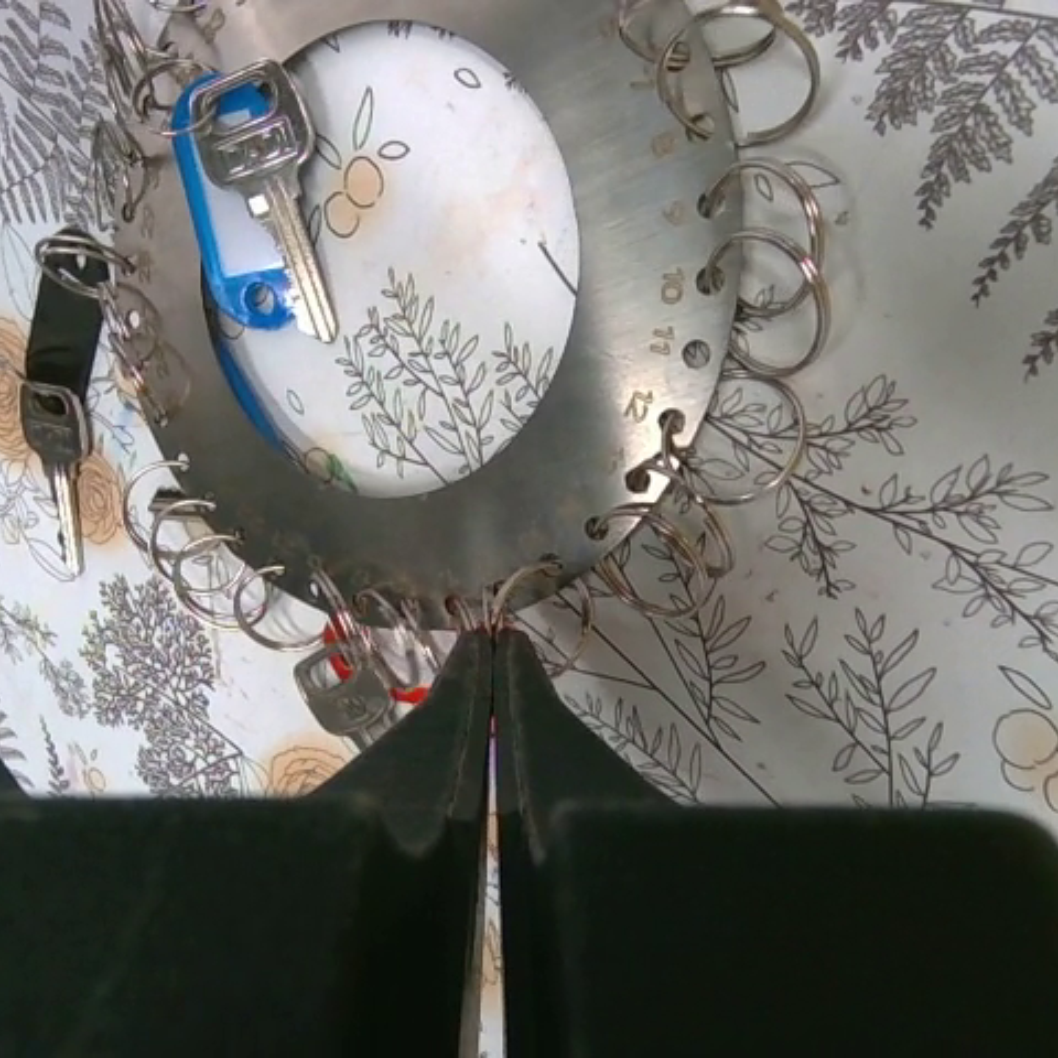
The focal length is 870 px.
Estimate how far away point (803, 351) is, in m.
0.13
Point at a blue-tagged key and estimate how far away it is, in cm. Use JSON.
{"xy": [245, 142], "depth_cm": 17.1}
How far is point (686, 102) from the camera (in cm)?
13.4
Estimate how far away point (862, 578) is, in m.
0.14
